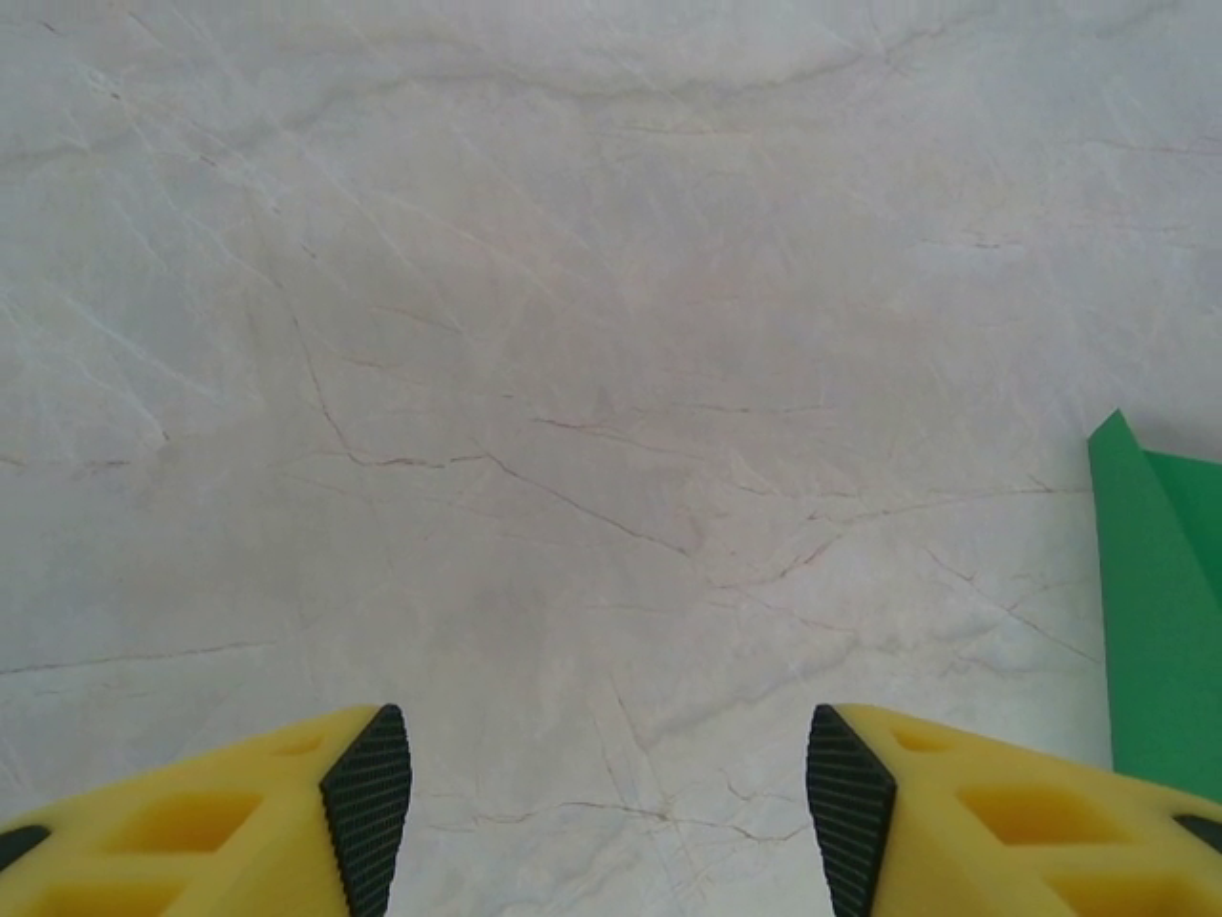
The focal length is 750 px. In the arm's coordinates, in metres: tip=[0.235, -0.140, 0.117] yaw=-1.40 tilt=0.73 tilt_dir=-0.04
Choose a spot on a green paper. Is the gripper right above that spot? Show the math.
Green paper: pixel (1156, 501)
Spot straight below the gripper: (532, 699)
Error right in the picture ≈ 0.170 m
Error up in the picture ≈ 0.051 m
Picture right, in the arm's axes = (cos(yaw), sin(yaw)) = (cos(-1.40), sin(-1.40)) = (0.170, -0.985)
Picture up, in the arm's axes = (-sin(yaw), cos(yaw)) = (0.985, 0.170)
Move = error right × picture right + error up × picture up = 0.170 × (0.170, -0.985) + 0.051 × (0.985, 0.170) = (0.079, -0.159) m
Goal = tip + move = (0.235, -0.140) + (0.079, -0.159) = (0.314, -0.299) m
Length of the move = √(0.079² + (-0.159)²) = 0.178 m
Lined up (within 0.02 m)? 0.178 ≥ 0.02, so no
